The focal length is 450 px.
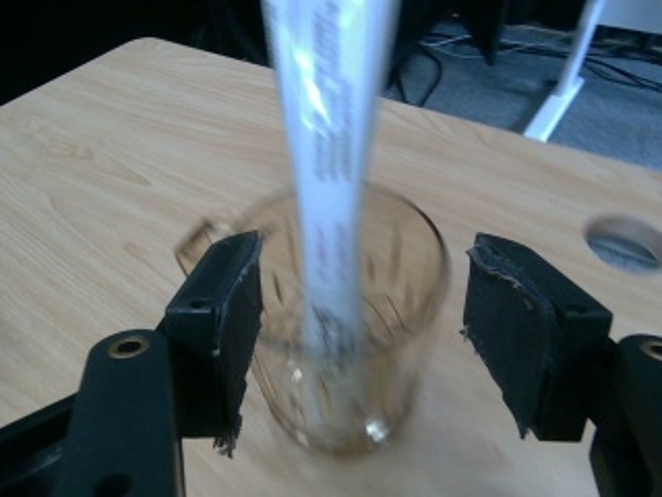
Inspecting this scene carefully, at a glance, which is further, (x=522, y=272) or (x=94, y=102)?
(x=94, y=102)

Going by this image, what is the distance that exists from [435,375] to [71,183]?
313 mm

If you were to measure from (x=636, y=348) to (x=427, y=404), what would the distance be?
165 millimetres

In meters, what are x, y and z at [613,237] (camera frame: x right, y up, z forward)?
(0.189, 0.008, 0.305)

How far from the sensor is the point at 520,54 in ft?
5.508

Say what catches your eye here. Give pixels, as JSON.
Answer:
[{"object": "white tube", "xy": [332, 187]}, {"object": "glass mug", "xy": [379, 342]}]

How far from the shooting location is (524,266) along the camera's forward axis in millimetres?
85

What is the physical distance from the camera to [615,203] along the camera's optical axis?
1.007 feet

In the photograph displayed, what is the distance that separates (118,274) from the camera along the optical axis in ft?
0.951

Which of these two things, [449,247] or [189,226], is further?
[189,226]

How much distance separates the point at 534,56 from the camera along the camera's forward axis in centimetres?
166.3

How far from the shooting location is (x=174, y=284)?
280mm

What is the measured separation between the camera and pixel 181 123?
0.406 meters

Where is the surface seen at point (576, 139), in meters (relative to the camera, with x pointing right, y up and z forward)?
(0.707, 0.314, 1.310)

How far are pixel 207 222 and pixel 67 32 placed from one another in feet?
3.185

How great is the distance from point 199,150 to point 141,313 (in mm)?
163

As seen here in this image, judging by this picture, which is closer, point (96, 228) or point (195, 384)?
point (195, 384)

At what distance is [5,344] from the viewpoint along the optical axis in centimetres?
25.9
